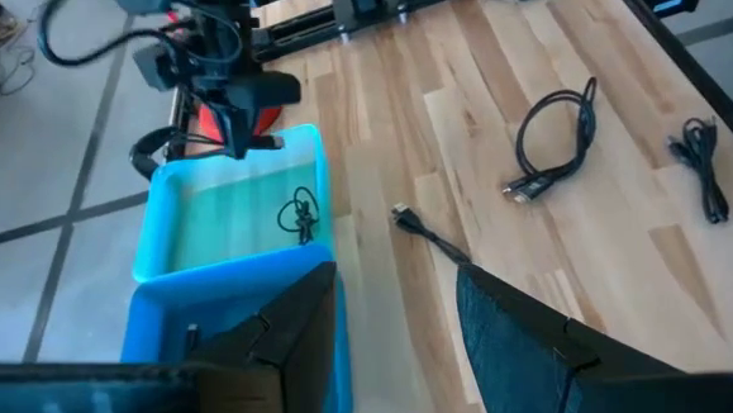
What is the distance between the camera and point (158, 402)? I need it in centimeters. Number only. 3.4
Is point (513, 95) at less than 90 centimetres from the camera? yes
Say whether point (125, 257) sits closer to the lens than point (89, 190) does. yes
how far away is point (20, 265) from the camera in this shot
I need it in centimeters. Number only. 205.3
